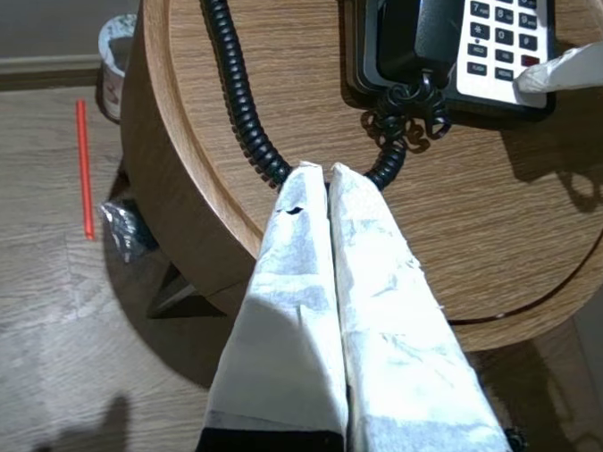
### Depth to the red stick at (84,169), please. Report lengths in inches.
35.5 inches

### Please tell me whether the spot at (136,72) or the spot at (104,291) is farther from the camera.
The spot at (104,291)

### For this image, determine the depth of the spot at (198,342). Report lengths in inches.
35.8 inches

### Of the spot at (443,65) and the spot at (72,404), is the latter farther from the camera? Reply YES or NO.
YES

